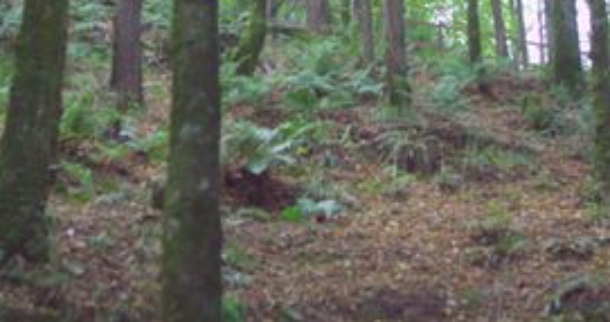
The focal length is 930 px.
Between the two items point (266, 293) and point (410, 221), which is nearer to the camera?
point (266, 293)

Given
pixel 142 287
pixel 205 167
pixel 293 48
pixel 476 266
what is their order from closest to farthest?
pixel 205 167
pixel 142 287
pixel 476 266
pixel 293 48

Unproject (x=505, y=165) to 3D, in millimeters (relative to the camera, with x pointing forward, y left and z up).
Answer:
(11923, -2519, -45)

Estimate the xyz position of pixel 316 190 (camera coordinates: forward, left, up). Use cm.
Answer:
(1025, -12, -31)

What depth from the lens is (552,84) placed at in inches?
661

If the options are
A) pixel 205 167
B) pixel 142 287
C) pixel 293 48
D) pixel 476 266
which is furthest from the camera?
pixel 293 48

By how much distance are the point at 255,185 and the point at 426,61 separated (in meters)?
9.44

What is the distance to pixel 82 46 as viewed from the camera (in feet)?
48.6

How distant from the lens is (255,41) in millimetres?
14396

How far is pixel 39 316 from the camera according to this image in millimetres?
6469

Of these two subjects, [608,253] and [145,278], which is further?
[608,253]

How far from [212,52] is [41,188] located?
3174 mm

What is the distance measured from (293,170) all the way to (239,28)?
24.3 ft

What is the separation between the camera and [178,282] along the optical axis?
4.04 m

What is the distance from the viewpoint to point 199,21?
412 centimetres

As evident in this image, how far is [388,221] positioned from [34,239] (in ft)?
13.5

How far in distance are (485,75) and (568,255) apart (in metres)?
8.21

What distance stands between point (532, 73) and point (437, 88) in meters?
5.90

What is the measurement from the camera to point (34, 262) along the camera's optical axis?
6.89 metres

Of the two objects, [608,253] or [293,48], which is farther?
[293,48]

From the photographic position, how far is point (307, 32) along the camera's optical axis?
1878 cm

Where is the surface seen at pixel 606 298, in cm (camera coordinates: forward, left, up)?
(779, -244, -110)

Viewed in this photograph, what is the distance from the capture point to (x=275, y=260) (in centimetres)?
850
